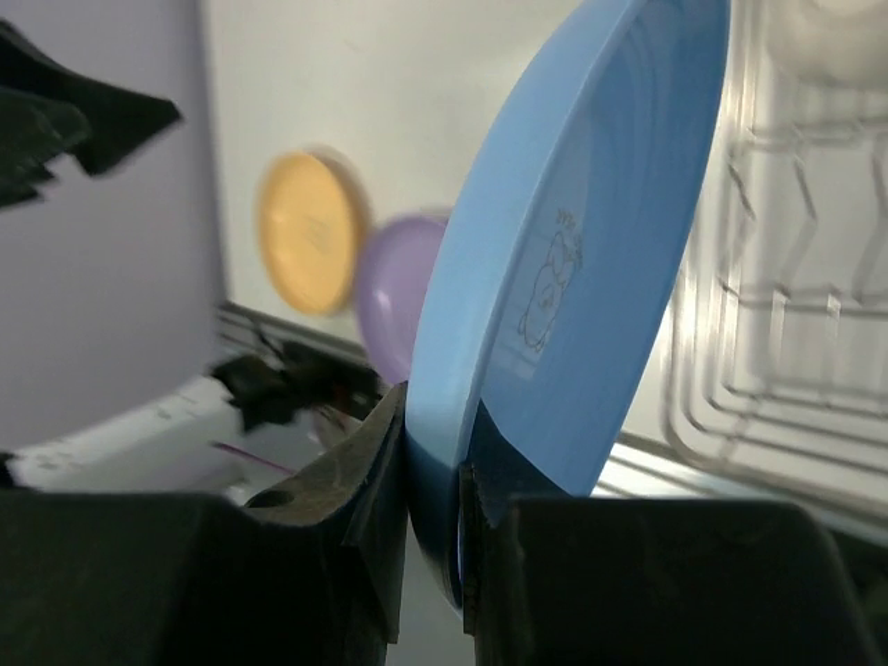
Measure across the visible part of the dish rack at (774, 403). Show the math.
Physical size ≈ 29.0 cm
Edge pixels: (775, 64), (775, 486)
Size in pixels = 486 - 64 = 422 px
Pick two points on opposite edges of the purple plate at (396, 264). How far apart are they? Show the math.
Physical size ≈ 17.4 cm
Edge pixels: (373, 363), (409, 215)
Size in pixels = √((409 - 373)² + (363 - 215)²) = 152 px
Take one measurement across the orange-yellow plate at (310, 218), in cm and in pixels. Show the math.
Physical size ≈ 19.9 cm
Edge pixels: (310, 154), (310, 312)
Size in pixels = 312 - 154 = 158 px
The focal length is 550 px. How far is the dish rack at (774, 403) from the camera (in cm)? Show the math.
Distance from the camera = focal length · physical size / size in pixels = 550 · 29.0 / 422 = 37.8 cm
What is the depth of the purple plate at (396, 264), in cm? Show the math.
Distance from the camera = focal length · physical size / size in pixels = 550 · 17.4 / 152 = 63.0 cm
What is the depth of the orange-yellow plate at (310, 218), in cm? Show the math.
Distance from the camera = focal length · physical size / size in pixels = 550 · 19.9 / 158 = 69.3 cm
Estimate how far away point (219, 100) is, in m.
0.81
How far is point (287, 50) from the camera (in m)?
0.68
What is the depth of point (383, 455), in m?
0.10
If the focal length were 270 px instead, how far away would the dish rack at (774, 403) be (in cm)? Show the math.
Distance from the camera = focal length · physical size / size in pixels = 270 · 29.0 / 422 = 18.6 cm
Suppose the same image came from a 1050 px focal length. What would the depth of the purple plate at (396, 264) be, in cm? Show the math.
Distance from the camera = focal length · physical size / size in pixels = 1050 · 17.4 / 152 = 120.2 cm
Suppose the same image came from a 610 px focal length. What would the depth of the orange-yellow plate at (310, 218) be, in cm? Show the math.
Distance from the camera = focal length · physical size / size in pixels = 610 · 19.9 / 158 = 76.8 cm
